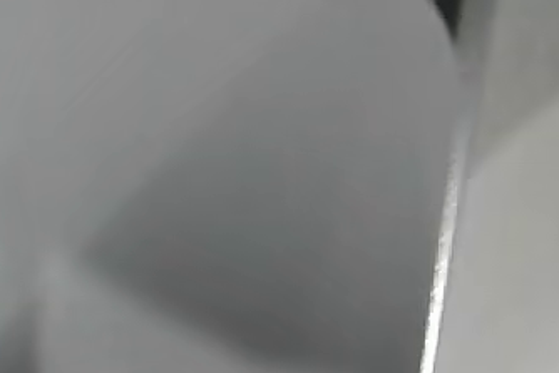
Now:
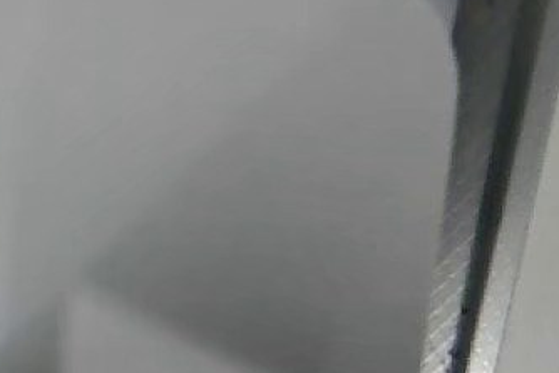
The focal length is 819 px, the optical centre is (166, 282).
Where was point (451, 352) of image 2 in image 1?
out of view
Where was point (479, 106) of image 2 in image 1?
out of view
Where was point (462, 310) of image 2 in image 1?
out of view
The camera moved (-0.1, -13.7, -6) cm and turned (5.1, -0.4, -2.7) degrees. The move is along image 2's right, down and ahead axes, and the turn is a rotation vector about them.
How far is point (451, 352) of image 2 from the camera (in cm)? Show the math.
Same point in image 1: out of view, so can't triangulate
Depth by eye ≈ 15.5 cm
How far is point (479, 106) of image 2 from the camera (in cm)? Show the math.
Same point in image 1: out of view, so can't triangulate
Depth by eye ≈ 13.9 cm
